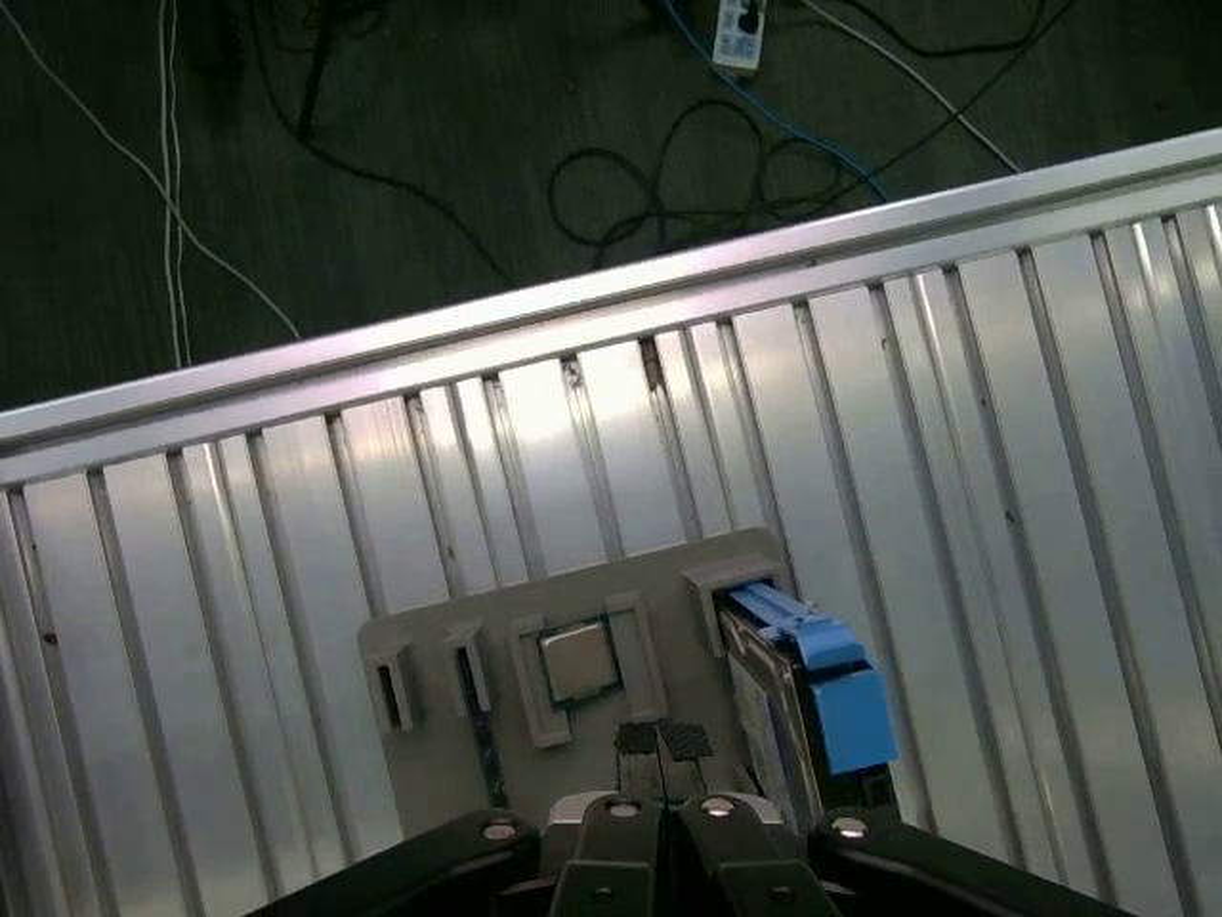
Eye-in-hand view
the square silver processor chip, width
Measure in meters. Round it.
0.03 meters

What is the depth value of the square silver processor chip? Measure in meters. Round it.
0.36 meters

